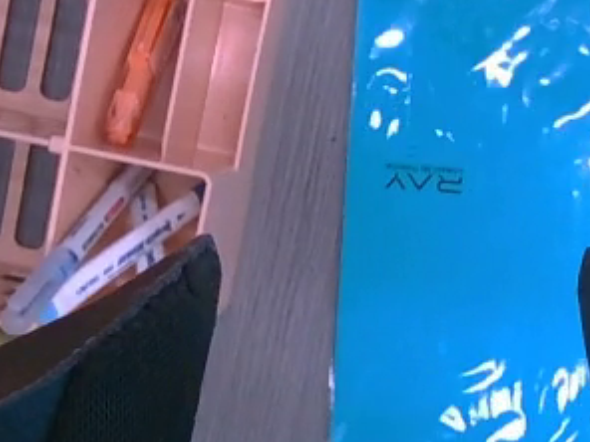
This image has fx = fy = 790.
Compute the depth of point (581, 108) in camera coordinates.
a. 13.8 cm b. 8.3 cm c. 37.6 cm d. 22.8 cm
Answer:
c. 37.6 cm
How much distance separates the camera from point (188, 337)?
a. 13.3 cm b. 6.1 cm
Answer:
a. 13.3 cm
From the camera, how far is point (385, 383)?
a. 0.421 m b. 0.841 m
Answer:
a. 0.421 m
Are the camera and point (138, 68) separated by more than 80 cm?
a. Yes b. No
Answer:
b. No
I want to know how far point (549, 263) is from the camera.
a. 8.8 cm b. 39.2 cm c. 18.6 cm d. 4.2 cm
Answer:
b. 39.2 cm
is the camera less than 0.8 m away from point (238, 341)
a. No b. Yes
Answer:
b. Yes
